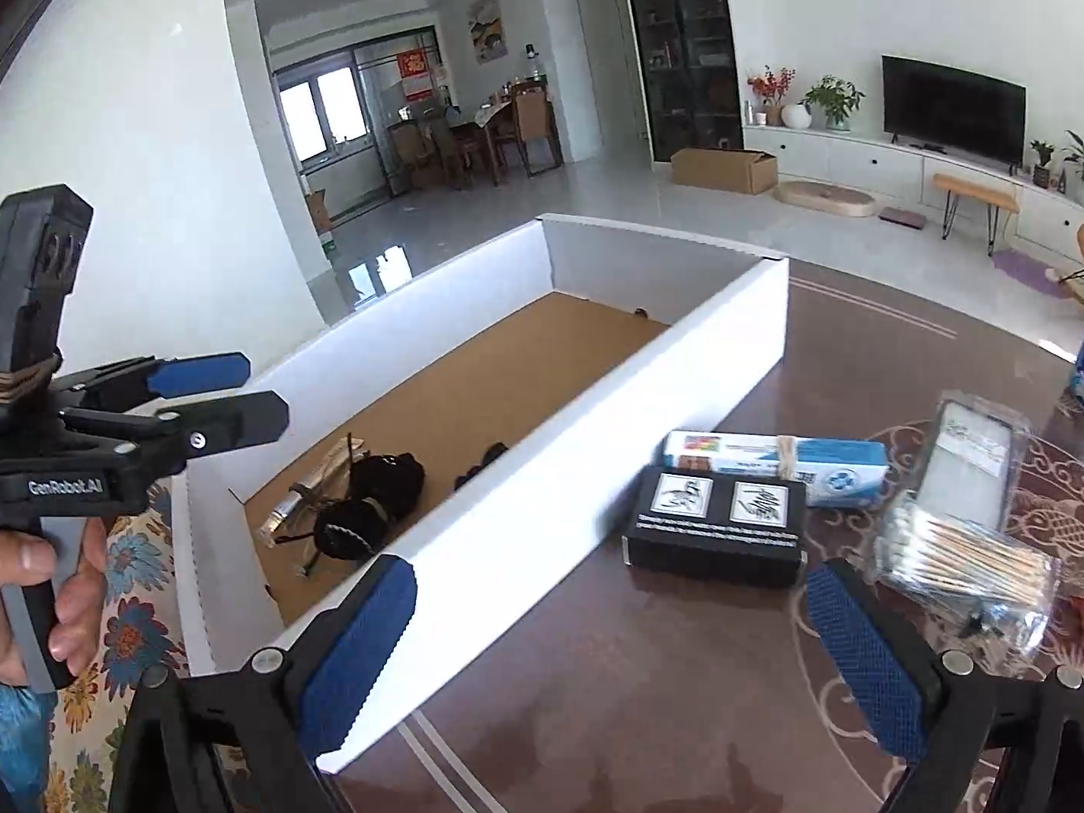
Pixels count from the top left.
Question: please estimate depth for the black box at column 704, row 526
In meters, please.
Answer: about 0.26 meters

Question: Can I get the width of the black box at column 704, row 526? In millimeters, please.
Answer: about 65 millimeters

